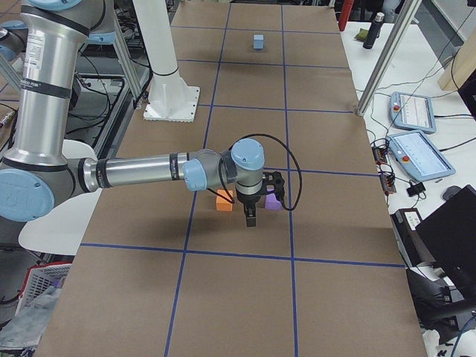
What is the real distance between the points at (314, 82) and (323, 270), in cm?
108.2
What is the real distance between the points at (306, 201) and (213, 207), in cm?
38.8
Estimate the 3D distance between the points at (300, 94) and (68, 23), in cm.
121.9
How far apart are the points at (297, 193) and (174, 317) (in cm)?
65.7
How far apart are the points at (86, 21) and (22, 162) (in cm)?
31.0
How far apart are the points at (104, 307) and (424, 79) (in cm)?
211.7
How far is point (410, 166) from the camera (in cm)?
133.0
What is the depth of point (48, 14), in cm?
50.3
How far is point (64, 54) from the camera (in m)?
0.548
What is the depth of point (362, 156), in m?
1.274
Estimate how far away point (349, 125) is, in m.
1.397
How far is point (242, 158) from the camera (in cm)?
61.8
